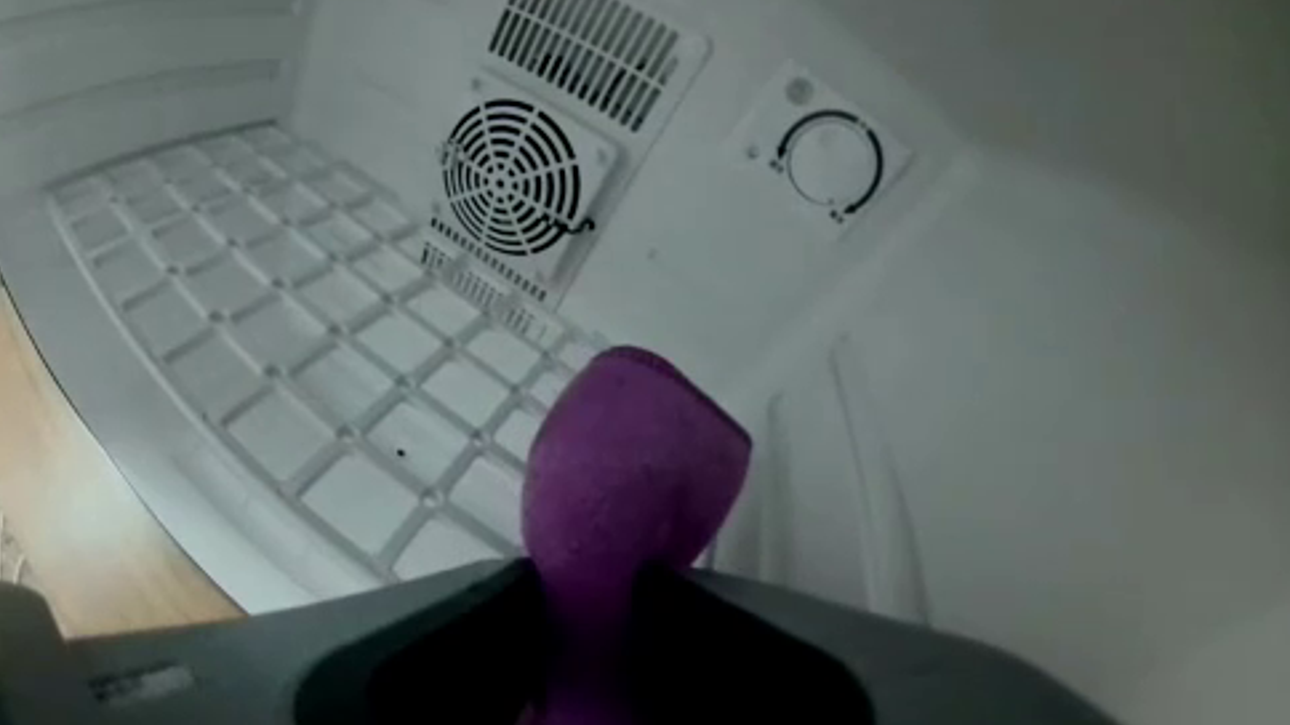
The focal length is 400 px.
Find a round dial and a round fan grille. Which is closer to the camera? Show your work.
Round dial: pixel (830, 166), depth ≈ 14.5 cm
Round fan grille: pixel (518, 177), depth ≈ 18.5 cm
Depths: 14.5 < 18.5
Closer: round dial
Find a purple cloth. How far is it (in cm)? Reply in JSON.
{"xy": [609, 571], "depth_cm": 9.6}
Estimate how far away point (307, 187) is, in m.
0.189
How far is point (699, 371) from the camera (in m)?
0.220
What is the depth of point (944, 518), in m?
0.079
